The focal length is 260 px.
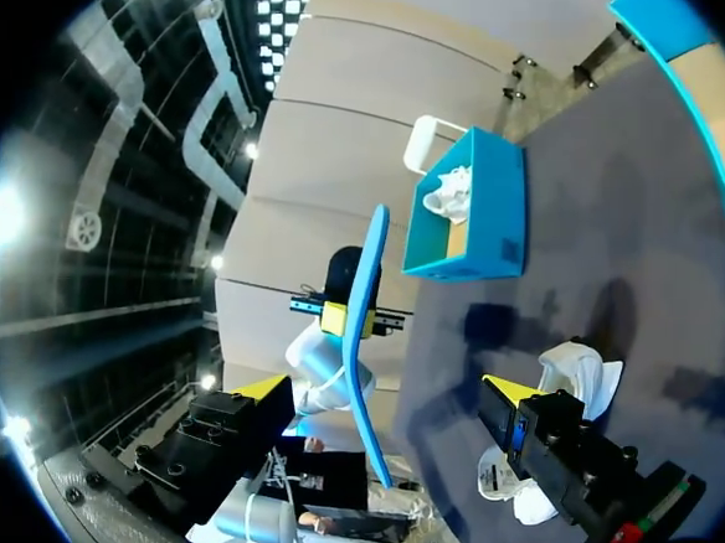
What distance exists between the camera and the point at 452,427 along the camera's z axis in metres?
0.547

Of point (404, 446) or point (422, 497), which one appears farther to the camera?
point (422, 497)

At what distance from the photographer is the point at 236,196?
5.691m

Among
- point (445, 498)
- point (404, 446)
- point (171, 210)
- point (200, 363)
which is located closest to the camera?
point (445, 498)

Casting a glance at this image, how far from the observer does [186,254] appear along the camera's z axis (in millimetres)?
4826

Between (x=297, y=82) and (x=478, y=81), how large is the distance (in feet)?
4.762

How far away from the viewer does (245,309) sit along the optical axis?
1699 mm

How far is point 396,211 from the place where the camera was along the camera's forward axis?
77.63 inches

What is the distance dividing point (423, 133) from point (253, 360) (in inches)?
83.45

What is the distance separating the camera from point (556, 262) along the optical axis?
35.5 cm

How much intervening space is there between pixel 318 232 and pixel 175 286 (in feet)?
15.316

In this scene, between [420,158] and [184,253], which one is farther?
[184,253]

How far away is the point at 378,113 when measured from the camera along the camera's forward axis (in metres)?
1.746

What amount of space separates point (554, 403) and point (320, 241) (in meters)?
1.832

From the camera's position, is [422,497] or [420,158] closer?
[422,497]

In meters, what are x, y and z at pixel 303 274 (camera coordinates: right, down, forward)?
(-0.399, 0.019, 1.740)

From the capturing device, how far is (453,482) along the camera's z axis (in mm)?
449

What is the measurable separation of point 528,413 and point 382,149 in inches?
79.89

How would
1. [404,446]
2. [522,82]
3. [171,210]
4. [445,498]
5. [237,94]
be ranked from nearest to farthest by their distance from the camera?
1. [445,498]
2. [404,446]
3. [522,82]
4. [171,210]
5. [237,94]

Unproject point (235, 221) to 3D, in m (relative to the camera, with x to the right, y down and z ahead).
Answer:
(-0.944, -0.376, 1.751)

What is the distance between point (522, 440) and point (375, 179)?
1987 millimetres

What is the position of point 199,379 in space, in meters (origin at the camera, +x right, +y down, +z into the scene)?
(-4.204, 2.633, 5.258)

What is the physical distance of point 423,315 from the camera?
0.906 metres
